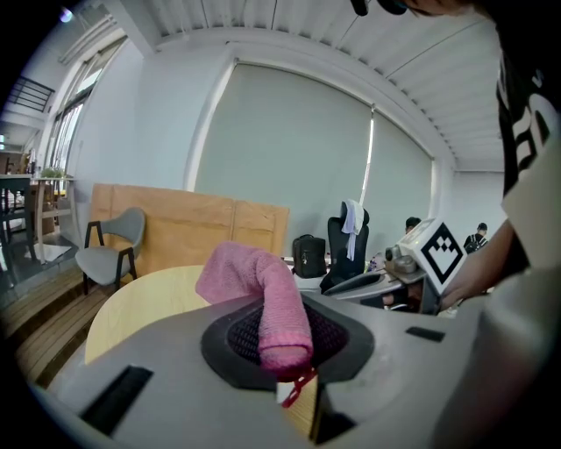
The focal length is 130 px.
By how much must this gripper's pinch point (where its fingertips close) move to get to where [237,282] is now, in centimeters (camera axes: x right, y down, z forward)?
(-5.0, 0.3, 1.0)

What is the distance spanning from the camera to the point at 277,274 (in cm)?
9.7

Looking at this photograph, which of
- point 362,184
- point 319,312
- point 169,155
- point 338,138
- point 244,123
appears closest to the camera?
point 319,312

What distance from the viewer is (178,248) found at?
36.24 inches

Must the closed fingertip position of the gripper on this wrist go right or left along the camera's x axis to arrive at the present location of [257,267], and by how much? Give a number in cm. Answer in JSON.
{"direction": "left", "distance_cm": 2.9}

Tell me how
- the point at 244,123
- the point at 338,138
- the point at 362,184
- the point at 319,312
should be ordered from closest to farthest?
the point at 319,312, the point at 244,123, the point at 338,138, the point at 362,184

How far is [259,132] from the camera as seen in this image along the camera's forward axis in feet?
3.73

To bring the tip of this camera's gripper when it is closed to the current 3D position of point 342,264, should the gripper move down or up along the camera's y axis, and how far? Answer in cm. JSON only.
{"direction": "down", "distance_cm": 28.4}

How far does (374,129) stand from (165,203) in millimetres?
2483

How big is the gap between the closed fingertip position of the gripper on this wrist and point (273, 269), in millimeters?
25

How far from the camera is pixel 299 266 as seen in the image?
1.26m

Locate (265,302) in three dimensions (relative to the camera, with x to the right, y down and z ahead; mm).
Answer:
(-11, 51, 79)

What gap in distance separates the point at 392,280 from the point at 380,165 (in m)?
1.93

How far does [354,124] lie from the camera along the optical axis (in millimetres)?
1267

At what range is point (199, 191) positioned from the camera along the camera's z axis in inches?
43.81

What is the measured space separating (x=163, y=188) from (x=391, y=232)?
2.73 meters

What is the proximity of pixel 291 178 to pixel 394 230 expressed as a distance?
1.70 metres

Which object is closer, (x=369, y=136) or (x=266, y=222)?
(x=266, y=222)

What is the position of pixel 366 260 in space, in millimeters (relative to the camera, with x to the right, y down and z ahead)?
(1153, 486, 1570)

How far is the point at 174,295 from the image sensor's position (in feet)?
0.97

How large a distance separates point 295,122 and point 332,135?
43.7 centimetres

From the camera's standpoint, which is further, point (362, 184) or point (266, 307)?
point (362, 184)

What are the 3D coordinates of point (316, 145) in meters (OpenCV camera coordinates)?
(0.367, -0.848, 1.251)

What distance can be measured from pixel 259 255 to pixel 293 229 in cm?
126.8

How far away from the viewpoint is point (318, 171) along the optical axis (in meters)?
1.31

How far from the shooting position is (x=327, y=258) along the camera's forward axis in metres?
1.43

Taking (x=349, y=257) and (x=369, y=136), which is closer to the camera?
(x=349, y=257)
